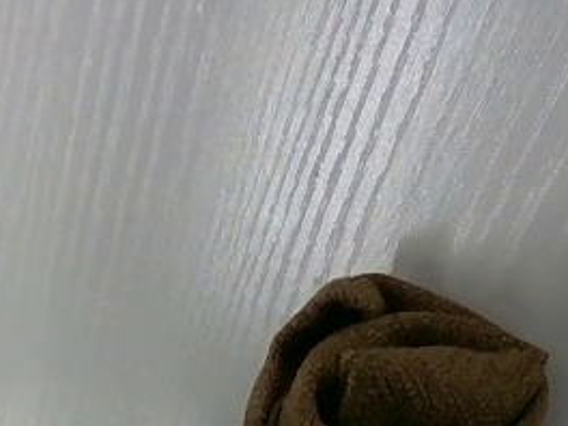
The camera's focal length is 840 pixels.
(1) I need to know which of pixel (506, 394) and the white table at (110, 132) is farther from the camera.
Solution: The white table at (110, 132)
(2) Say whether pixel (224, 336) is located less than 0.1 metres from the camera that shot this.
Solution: No
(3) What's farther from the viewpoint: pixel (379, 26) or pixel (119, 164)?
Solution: Pixel (119, 164)
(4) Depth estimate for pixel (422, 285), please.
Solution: 0.147 metres
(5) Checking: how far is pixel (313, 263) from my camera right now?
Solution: 0.157 metres
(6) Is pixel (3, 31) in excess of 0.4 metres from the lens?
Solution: No
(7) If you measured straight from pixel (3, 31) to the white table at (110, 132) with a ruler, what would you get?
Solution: 0.029 metres
